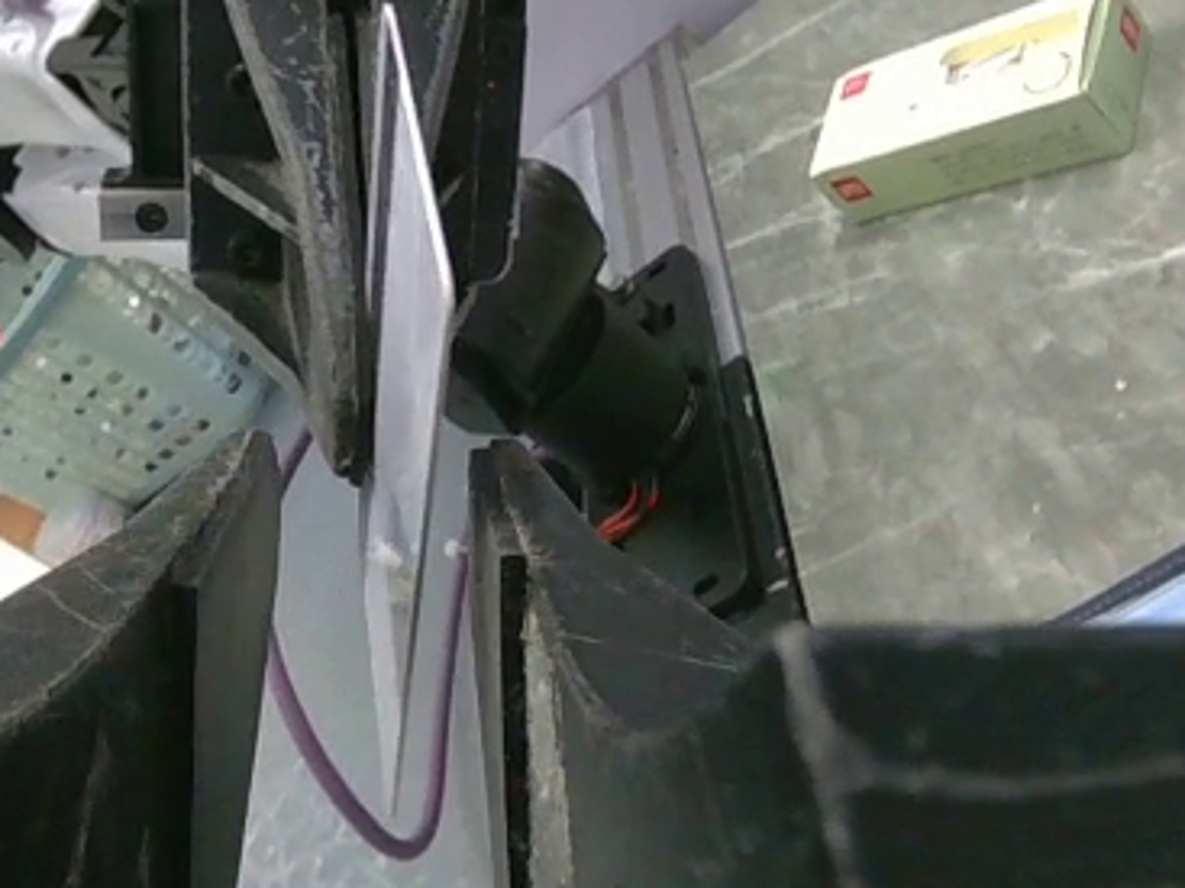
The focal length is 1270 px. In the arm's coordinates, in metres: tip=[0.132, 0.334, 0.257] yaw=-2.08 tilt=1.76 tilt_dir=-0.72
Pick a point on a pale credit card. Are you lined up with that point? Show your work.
Pale credit card: at (411, 382)
Going straight down, the gripper lands at: (395, 444)
Offset right in the image ≈ 0.012 m
Offset up in the image ≈ -0.008 m (measured parallel to the ground, though from here the point appears above the landing spot)
Image right, in the arm's axes = (cos(yaw), sin(yaw)) = (cos(-2.08), sin(-2.08)) = (-0.487, -0.873)
Image up, in the arm's axes = (-sin(yaw), cos(yaw)) = (0.873, -0.487)
Move = offset right × image right + offset up × image up = 0.012 × (-0.487, -0.873) + (-0.008) × (0.873, -0.487) = (-0.013, -0.007) m
Target = tip + move = (0.132, 0.334) + (-0.013, -0.007) = (0.119, 0.327) m
Distance to move = √((-0.013)² + (-0.007)²) = 0.015 m
Lined up (within 0.02 m)? 0.015 < 0.02, so yes
